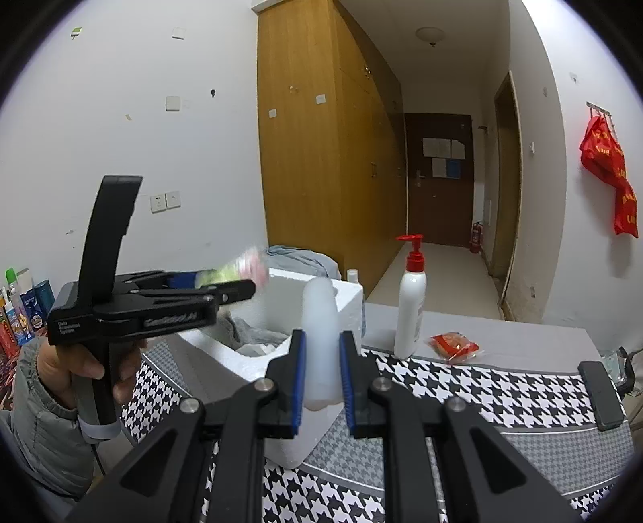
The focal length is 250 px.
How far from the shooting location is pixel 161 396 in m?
0.302

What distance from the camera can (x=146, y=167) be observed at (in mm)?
860

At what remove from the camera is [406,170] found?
3.373 meters

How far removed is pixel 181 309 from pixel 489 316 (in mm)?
2159

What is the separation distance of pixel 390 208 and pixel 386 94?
52.81 inches

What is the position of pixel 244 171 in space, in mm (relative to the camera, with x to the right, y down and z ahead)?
(-502, -664, 1446)

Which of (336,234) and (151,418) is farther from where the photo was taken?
(336,234)

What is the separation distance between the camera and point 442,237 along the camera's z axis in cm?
349.2

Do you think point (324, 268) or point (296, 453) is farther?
point (324, 268)

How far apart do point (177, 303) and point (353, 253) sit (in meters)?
1.622

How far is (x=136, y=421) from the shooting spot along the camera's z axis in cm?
24.3

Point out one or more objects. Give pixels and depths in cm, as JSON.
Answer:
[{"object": "translucent white roll", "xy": [320, 342], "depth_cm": 11.4}]

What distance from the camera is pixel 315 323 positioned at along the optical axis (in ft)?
0.400

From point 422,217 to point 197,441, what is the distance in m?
3.951

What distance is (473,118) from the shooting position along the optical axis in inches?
100.81

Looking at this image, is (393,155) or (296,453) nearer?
(296,453)

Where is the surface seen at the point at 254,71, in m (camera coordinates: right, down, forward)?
(-0.479, -1.436, 1.260)

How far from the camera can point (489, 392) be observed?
0.274m
